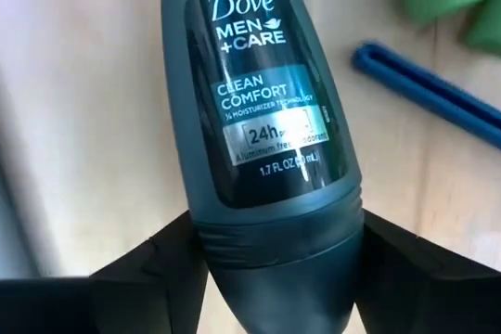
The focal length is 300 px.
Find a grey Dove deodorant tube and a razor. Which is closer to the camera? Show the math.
Grey Dove deodorant tube: pixel (266, 122), depth ≈ 6.6 cm
Razor: pixel (447, 103), depth ≈ 11.1 cm
Compare the depths: 6.6 < 11.1
Answer: grey Dove deodorant tube
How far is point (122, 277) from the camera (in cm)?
5.7
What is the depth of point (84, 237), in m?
0.157
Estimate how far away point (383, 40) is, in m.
0.115
